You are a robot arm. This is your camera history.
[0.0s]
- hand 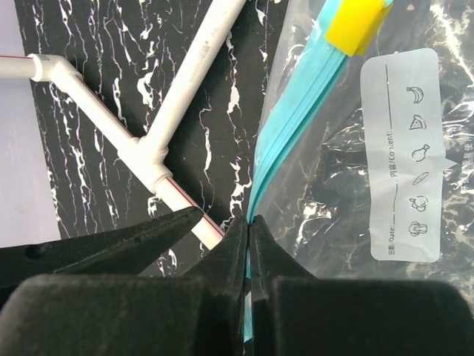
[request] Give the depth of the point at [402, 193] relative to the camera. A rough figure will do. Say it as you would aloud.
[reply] Twenty-six centimetres
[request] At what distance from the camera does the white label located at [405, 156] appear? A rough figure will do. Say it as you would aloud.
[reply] Twenty-five centimetres
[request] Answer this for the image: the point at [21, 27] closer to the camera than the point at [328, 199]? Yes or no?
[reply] No
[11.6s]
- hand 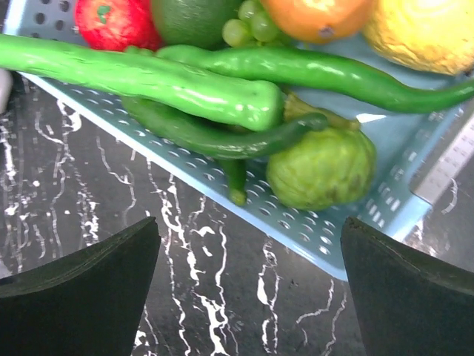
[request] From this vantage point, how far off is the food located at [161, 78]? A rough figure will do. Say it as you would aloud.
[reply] Nineteen centimetres
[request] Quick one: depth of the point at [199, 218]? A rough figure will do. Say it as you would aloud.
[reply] Thirty-one centimetres
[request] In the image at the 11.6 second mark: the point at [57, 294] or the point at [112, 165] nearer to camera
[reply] The point at [57, 294]
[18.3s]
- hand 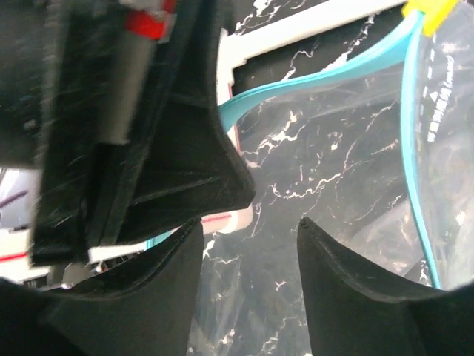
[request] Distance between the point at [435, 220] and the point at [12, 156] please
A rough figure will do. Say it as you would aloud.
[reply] Thirty centimetres
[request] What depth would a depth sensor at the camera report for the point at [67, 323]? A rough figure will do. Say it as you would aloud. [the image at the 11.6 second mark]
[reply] Eight centimetres
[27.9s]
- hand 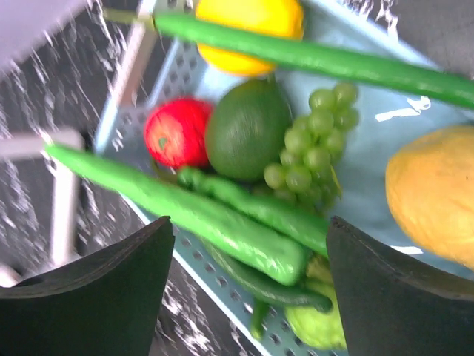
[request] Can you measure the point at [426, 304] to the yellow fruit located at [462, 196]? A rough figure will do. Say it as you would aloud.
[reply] Twelve centimetres
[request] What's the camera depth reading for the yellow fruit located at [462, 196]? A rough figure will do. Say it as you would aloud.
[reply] Fifteen centimetres
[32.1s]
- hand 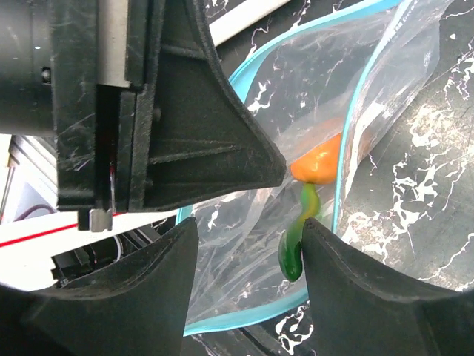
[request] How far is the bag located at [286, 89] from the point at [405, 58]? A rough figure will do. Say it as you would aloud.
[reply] Thirteen centimetres
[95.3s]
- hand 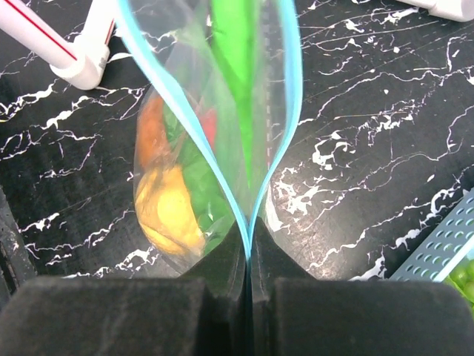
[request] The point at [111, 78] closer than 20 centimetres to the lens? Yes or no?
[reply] No
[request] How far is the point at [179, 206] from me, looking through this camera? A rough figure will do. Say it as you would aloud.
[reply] Twenty-three centimetres
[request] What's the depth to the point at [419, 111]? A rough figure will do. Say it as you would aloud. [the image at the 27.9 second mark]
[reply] Twenty-one centimetres
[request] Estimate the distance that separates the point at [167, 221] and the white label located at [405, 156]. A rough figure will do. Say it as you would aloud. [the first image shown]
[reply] Nineteen centimetres
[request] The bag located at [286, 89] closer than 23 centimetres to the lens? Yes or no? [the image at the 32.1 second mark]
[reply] No
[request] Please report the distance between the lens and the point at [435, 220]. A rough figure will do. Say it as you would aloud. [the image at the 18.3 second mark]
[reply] Twenty-seven centimetres
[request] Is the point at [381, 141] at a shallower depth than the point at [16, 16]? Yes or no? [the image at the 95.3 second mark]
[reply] No
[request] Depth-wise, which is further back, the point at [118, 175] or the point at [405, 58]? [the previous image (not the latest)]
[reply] The point at [405, 58]
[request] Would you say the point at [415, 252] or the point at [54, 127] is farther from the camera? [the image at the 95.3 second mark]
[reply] The point at [54, 127]
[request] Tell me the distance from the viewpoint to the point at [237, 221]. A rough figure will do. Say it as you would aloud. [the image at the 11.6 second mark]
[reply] Twenty-nine centimetres
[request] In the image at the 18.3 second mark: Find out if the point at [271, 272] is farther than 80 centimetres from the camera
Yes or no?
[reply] No
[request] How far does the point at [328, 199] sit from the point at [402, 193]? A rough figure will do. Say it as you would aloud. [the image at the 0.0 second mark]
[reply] Six centimetres
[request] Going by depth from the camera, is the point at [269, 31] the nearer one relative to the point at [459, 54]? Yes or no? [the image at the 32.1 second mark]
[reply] No
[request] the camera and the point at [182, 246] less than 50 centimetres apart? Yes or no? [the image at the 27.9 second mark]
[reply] Yes
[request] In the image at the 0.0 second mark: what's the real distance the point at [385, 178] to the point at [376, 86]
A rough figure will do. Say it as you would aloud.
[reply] Eight centimetres
